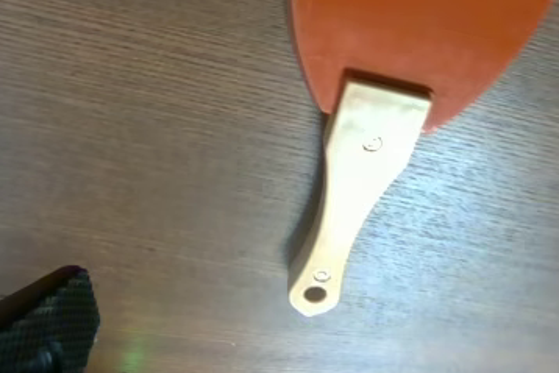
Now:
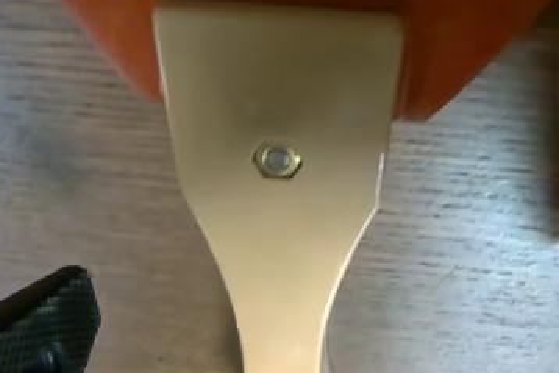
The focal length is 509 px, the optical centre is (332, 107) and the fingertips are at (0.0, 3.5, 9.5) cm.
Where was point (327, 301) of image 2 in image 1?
[365, 215]
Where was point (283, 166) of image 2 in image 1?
[373, 145]
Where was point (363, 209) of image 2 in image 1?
[396, 168]
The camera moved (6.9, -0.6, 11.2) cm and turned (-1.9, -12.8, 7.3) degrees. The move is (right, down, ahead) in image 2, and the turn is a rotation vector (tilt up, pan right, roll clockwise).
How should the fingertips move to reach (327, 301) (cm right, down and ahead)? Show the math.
Match in image 1: (365, 215)
Lens distortion: small
With the camera's turn undone = (365, 215) rotated by (1.9, 12.8, -7.3) degrees = (495, 189)
Shift in x = 495 − 327 = 168 px
Pixels from centre = 495 − 332 = 163 px
Depth = (focal length × move right − pixels from centre × move ahead) / shift = (509 × 6.9 − 163 × 11.2) / 168 = (3512.1 − 1825.6) / 168 = 1686.5 / 168 = 10.0 cm
Right of the camera = (x − centre x) × depth / focal length = (327 − 332) × 10.0 / 509 = -0.1 cm
Down from the camera = (y − centre y) × depth / focal length = (301 − 107) × 10.0 / 509 = 3.8 cm
From the fingertips = (right, down, depth) − fingertips = (-0.1, 3.8, 10.0) − (0.0, 3.5, 9.5) = (-0.1, 0.3, 0.5) cm
Would closing now pinch that exact spot? yes
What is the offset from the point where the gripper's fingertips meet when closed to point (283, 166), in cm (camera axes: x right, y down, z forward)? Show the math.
Match in image 1: (373, 145)
Lens distortion: small
With the camera's turn undone = (373, 145) rotated by (1.9, 12.8, -7.3) degrees = (495, 116)
Shift in x = 495 − 283 = 212 px
Pixels from centre = 495 − 332 = 163 px
Depth = (focal length × move right − pixels from centre × move ahead) / shift = (509 × 6.9 − 163 × 11.2) / 212 = (3512.1 − 1825.6) / 212 = 1686.5 / 212 = 8.0 cm
Right of the camera = (x − centre x) × depth / focal length = (283 − 332) × 8.0 / 509 = -0.8 cm
Down from the camera = (y − centre y) × depth / focal length = (166 − 107) × 8.0 / 509 = 0.9 cm
From the fingertips = (right, down, depth) − fingertips = (-0.8, 0.9, 8.0) − (0.0, 3.5, 9.5) = (-0.8, -2.6, -1.5) cm
Would closing now pinch that exact spot? no
